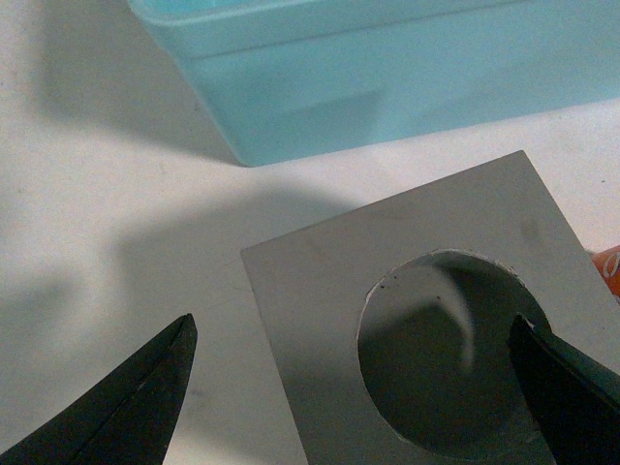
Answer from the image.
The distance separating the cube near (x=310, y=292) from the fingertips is 1.2 centimetres.
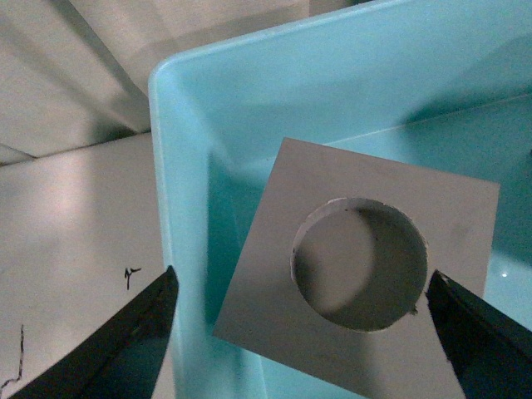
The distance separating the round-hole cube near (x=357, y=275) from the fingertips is 3.8 centimetres.
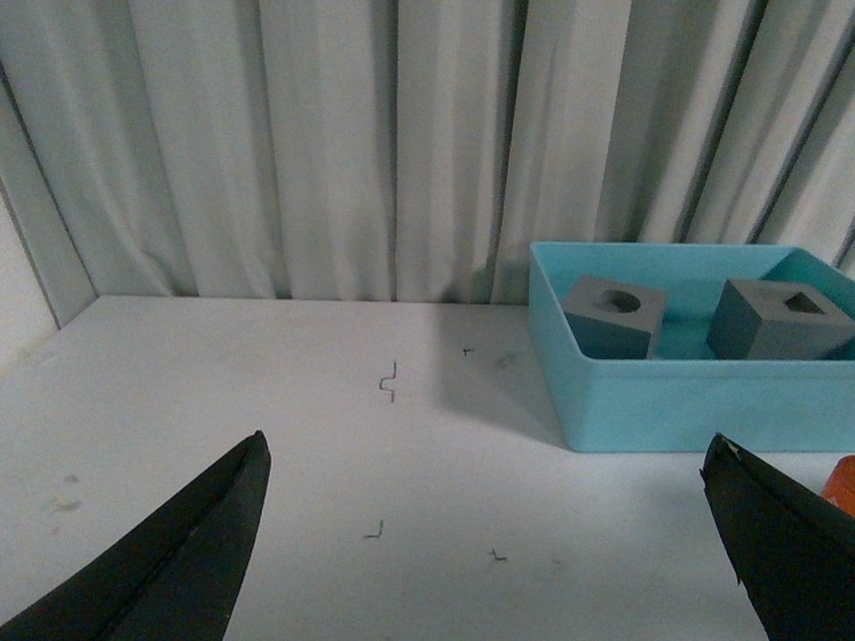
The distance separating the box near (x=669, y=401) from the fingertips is 36.8 centimetres.
